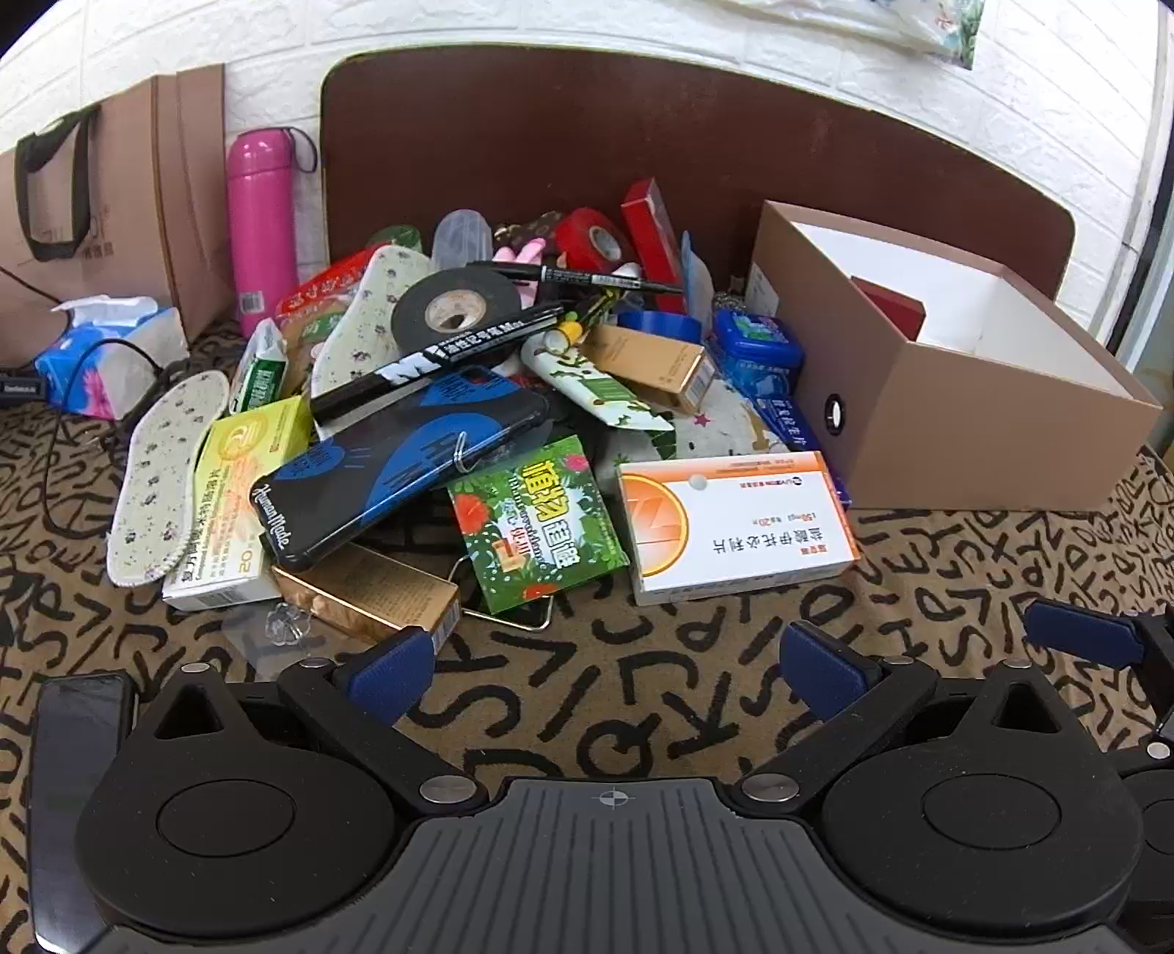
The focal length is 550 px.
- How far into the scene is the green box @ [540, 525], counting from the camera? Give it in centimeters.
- About 22.6 centimeters from the camera.
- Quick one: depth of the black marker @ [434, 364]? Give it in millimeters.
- I'd say 266 millimeters.
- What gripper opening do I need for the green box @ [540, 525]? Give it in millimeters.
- Just about 61 millimeters.
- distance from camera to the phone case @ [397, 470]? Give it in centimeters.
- The camera is 21.8 centimeters from the phone case @ [397, 470].
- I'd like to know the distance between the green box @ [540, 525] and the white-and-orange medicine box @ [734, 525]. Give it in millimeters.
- Straight line: 93 millimeters.
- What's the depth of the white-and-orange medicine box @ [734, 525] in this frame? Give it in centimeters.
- Depth: 25.5 centimeters.
